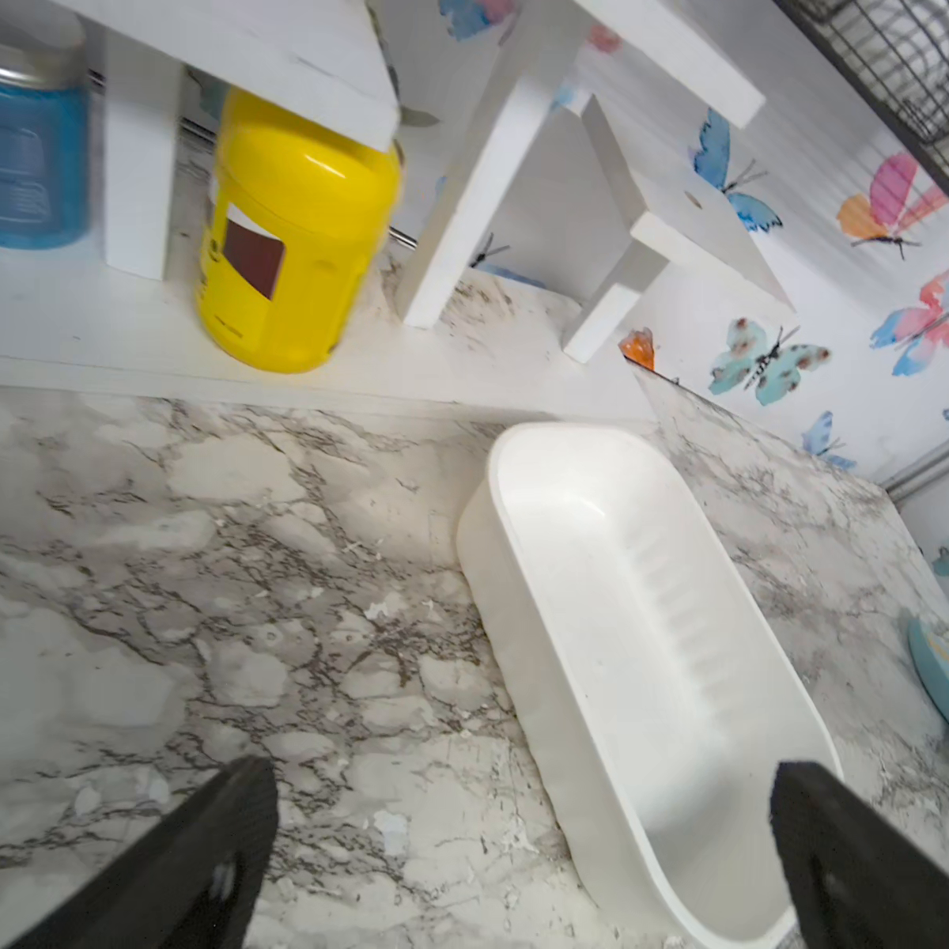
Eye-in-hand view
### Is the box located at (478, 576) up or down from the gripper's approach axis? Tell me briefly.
You'd move down.

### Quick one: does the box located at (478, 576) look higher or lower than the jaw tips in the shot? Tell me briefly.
The box located at (478, 576) is higher in the shot.

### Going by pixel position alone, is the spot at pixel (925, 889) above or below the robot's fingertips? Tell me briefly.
In the frame, the spot at pixel (925, 889) is below the robot's fingertips.

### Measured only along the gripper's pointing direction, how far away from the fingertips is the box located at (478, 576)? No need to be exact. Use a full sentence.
For the fingertips to be even with the box located at (478, 576), the arm must advance 0.17 m.

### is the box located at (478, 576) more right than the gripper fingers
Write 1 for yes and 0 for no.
0

